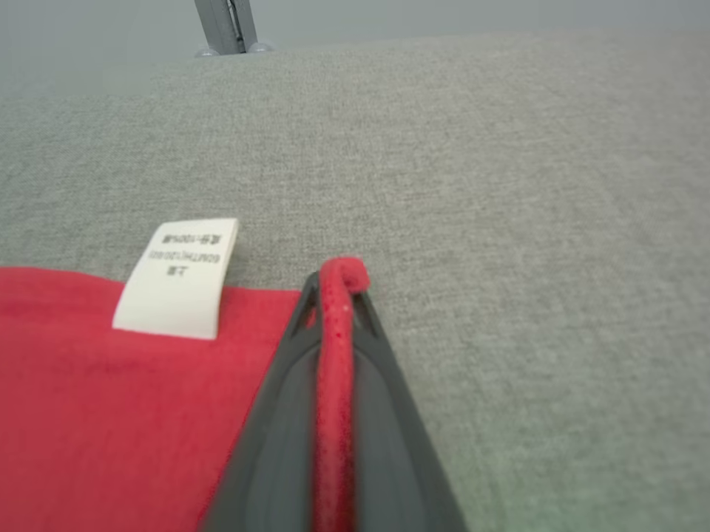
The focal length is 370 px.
The garment seen at [15, 385]: less than 0.04m from camera?
No.

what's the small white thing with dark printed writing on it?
a clothing label

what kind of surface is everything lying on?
a grey, fabric-like surface

Could you check which is nearer to the camera, pixel [586, 108] or pixel [281, 343]?
pixel [281, 343]

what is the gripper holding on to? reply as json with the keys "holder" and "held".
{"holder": "gripper", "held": "red fabric"}

the depth at pixel [44, 243] (m)? Leave out the unit.
0.108

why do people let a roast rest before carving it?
resting helps the meat hold on to its juices when it's cut.

